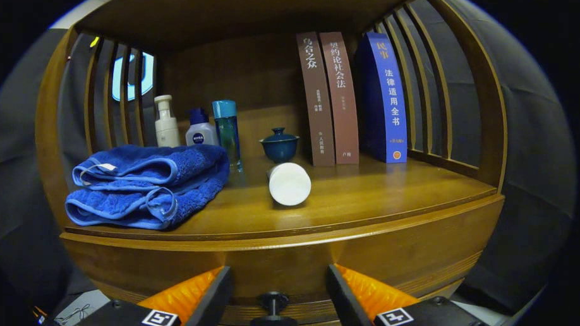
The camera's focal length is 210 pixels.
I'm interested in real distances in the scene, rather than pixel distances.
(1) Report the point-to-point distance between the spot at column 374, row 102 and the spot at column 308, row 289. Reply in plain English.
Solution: Measured in 3D, the distance from the spot at column 374, row 102 to the spot at column 308, row 289 is 33.7 cm.
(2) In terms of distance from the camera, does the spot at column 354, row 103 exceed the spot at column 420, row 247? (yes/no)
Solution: Yes
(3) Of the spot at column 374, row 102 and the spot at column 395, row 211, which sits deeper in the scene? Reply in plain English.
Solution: Ranking the spot at column 374, row 102 and the spot at column 395, row 211 by depth, the farther comes out as the spot at column 374, row 102.
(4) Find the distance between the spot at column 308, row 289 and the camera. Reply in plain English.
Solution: The picture puts the spot at column 308, row 289 at a depth of 12.4 cm.
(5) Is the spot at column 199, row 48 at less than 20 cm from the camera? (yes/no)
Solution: No
